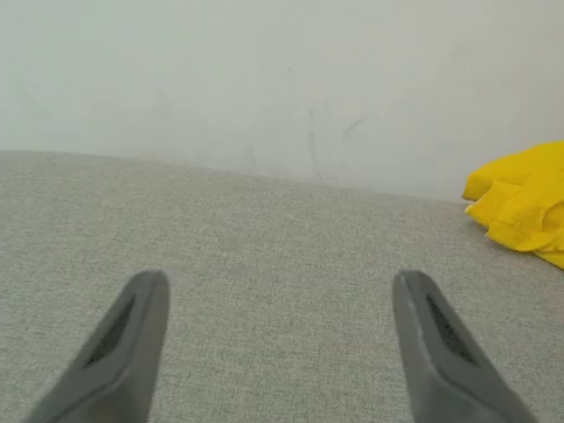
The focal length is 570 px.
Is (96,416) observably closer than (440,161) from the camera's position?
Yes

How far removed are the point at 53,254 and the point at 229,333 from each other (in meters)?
0.12

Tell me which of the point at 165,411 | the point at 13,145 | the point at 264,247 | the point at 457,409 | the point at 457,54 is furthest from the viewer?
the point at 13,145

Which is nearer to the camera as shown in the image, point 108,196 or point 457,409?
point 457,409

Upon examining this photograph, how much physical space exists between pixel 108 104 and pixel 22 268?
284 mm

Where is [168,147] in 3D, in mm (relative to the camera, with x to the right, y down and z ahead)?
(-110, -61, 563)

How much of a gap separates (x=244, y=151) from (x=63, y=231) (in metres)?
0.25

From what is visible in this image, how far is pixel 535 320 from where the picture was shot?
26.9cm

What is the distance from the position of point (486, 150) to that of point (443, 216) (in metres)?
0.17

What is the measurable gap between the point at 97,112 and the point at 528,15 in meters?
0.39

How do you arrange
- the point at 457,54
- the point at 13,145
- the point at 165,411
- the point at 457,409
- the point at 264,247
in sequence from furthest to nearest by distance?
the point at 13,145
the point at 457,54
the point at 264,247
the point at 165,411
the point at 457,409

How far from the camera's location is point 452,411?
77 mm

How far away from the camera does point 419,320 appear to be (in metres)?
0.09

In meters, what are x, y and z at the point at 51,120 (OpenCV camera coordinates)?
(-0.224, -0.088, 0.569)

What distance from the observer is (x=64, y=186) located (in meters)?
0.39

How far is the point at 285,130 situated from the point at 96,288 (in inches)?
11.33

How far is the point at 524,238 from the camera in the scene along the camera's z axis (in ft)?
1.06

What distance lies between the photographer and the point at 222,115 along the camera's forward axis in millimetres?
535

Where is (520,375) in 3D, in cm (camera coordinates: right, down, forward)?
(9.8, 6.8, 23.5)

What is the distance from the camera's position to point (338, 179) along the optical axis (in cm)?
54.9

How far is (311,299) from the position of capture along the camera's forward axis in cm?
27.6

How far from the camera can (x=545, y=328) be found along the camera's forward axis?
26.3 centimetres

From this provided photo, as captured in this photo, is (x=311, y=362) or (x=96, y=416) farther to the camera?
(x=311, y=362)
